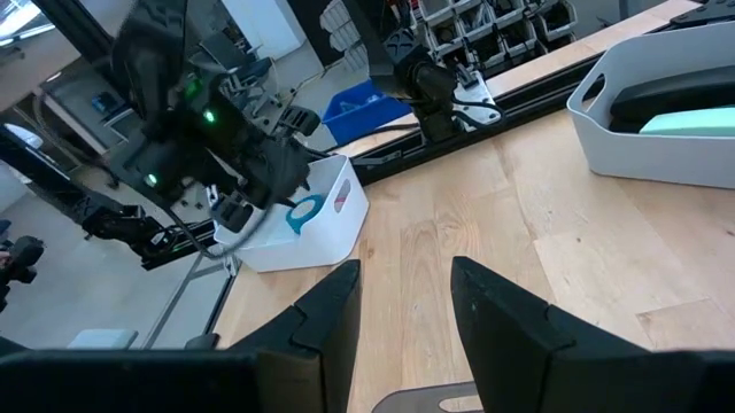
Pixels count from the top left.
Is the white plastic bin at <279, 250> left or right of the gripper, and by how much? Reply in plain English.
For the white plastic bin at <279, 250>: 12.8cm to the left.

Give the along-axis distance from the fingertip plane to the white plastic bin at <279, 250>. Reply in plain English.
34.2cm more.

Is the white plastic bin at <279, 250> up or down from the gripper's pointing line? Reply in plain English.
For pointing at the white plastic bin at <279, 250>, the required vertical shift in the gripper's own frame is down.

